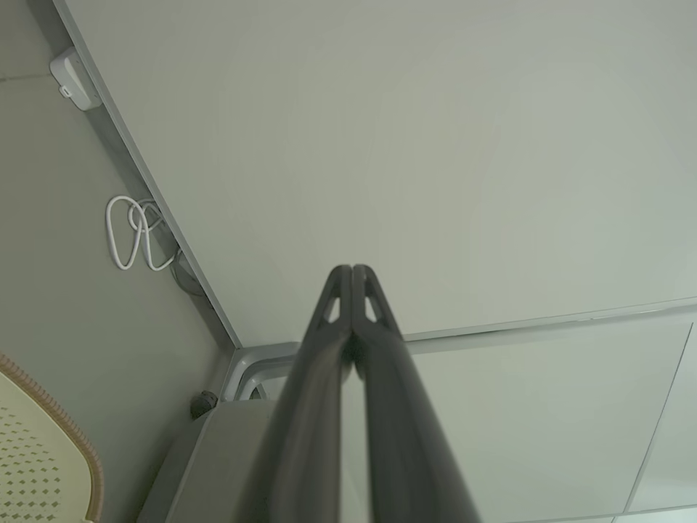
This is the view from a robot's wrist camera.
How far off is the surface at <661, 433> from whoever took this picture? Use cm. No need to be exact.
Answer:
105
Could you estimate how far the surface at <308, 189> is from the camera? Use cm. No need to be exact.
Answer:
72
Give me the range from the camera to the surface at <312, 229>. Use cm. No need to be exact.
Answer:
77
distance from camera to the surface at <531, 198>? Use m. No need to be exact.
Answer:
0.69
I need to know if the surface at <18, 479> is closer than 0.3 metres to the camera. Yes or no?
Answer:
no
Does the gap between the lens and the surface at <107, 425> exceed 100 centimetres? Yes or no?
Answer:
no
